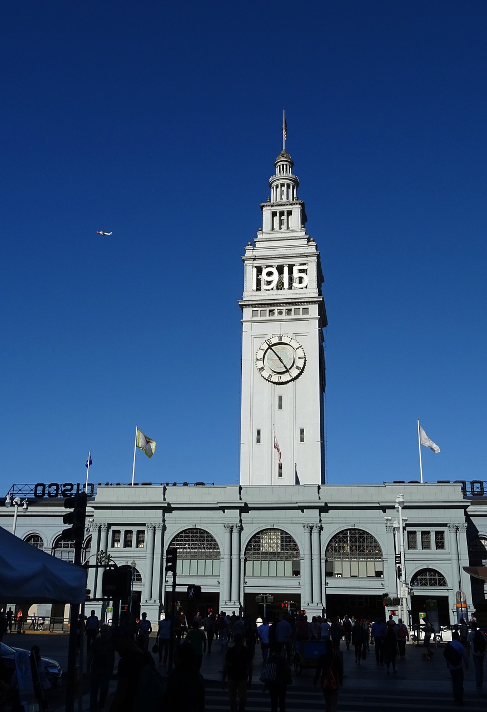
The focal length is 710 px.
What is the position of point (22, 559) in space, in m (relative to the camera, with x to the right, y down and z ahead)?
(-3.78, 3.49, 12.20)

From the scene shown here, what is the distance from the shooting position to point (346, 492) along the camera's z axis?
65.9 metres

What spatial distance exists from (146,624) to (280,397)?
144ft

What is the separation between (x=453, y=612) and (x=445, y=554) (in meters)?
4.89

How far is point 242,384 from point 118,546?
71.5 feet

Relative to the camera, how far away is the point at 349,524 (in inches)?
2549

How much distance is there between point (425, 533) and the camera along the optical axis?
64125 millimetres

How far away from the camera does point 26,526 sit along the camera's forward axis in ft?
252

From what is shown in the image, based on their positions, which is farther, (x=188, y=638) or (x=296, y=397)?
(x=296, y=397)

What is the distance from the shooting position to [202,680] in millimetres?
10891

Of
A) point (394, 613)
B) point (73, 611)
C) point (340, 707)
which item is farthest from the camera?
point (394, 613)

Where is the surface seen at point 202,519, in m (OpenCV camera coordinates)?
(-3.92, 15.43, 67.38)

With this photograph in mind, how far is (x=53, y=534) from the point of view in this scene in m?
76.1

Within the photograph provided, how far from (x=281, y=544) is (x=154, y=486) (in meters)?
13.5

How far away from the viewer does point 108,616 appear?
63.1m

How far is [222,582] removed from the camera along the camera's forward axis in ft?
210

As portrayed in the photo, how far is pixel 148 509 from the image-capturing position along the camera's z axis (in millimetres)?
68438

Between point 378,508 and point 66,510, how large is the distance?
34887 mm

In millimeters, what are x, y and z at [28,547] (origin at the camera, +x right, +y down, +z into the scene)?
(-3933, 3495, 13039)

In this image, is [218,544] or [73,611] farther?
[218,544]

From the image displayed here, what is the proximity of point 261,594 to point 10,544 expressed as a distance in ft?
182

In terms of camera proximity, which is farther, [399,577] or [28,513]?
[28,513]

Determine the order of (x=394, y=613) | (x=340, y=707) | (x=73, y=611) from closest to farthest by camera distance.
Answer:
1. (x=73, y=611)
2. (x=340, y=707)
3. (x=394, y=613)
